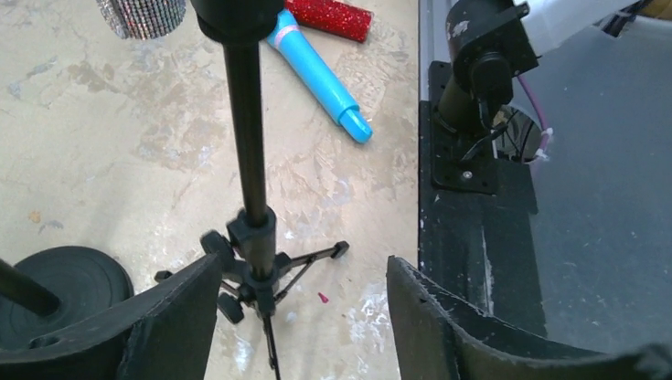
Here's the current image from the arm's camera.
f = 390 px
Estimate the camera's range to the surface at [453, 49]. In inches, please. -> roughly 14.5 inches
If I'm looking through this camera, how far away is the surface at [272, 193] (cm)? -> roughly 39.1 centimeters
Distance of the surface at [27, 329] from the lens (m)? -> roughly 0.277 meters
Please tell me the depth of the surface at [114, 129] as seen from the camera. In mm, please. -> roughly 409 millimeters
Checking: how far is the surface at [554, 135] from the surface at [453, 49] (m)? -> roughly 0.199 meters
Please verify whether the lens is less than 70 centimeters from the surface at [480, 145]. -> yep
